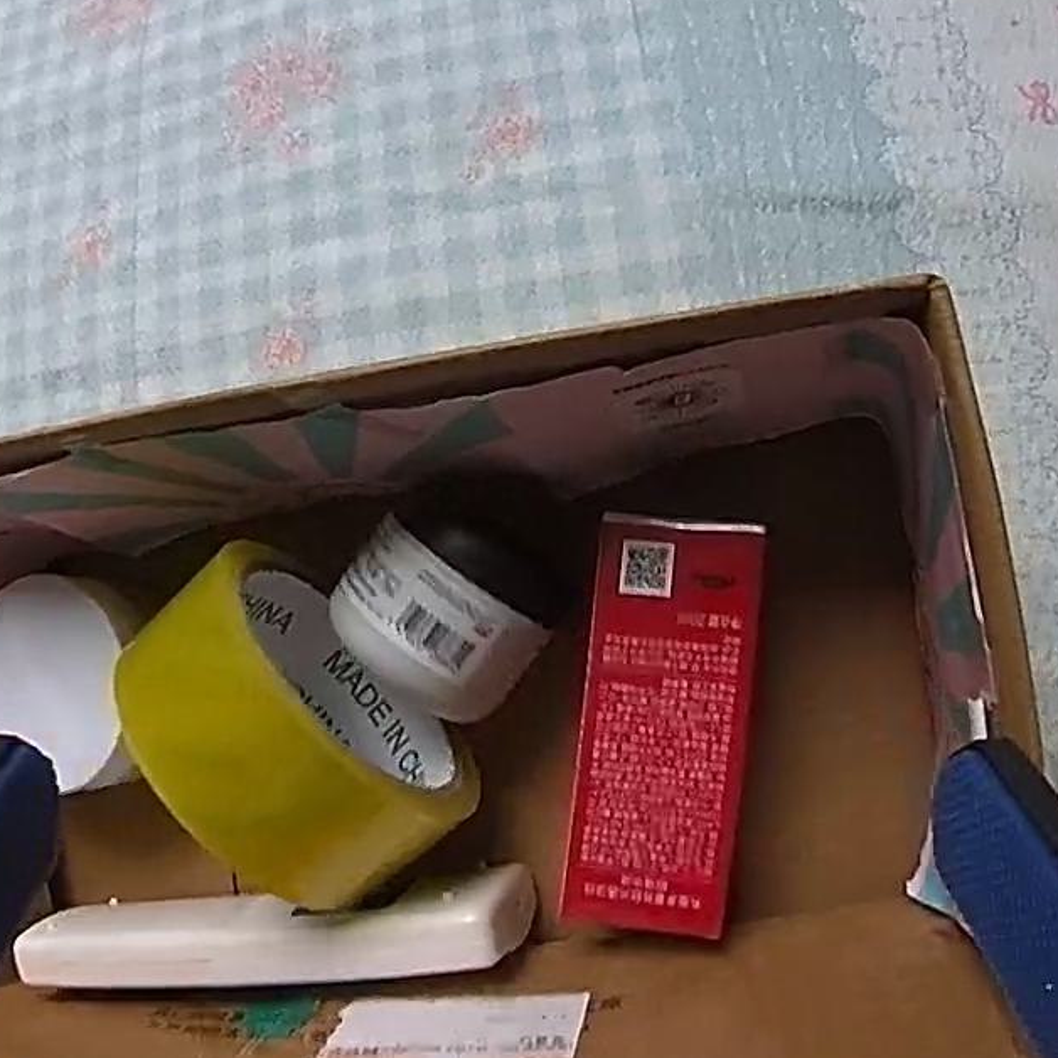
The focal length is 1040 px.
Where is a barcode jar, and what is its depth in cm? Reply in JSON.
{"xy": [440, 627], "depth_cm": 23.6}
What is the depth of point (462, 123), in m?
0.307
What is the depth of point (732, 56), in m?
0.288
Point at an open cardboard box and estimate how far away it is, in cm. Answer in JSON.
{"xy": [828, 1023], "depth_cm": 17.3}
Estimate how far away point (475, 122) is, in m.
0.306
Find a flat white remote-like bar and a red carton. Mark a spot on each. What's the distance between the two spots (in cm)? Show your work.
Flat white remote-like bar: pixel (280, 947), depth: about 23.9 cm
Red carton: pixel (667, 737), depth: about 23.2 cm
Offset across the image: about 11.3 cm
Depth offset = 23.9 - 23.2 = 0.7 cm
Total distance = sqrt(offset across the image^2 + depth offset^2) = sqrt(11.3^2 + 0.7^2) = 11.3 cm
